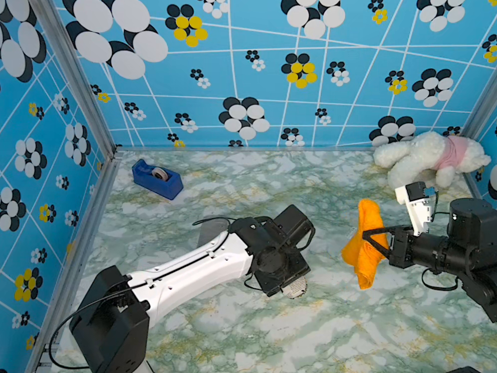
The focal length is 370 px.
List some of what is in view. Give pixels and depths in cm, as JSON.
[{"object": "blue tape dispenser", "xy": [168, 184], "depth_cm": 107.2}]
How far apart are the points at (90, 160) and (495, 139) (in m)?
1.25
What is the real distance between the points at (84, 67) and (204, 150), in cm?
42.0
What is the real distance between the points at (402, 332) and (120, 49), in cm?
101.2
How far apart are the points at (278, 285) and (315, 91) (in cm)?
63.4
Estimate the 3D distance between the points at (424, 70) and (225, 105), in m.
0.59
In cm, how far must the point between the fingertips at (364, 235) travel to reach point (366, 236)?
1.2
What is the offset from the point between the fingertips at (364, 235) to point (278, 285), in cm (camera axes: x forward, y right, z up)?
1.0, -16.6, -10.0
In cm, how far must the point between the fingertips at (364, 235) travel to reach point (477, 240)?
21.3
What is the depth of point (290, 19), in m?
0.94
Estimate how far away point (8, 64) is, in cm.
78.8
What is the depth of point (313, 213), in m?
1.07
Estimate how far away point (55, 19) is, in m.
0.90
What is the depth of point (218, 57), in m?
1.02
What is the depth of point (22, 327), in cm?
83.7
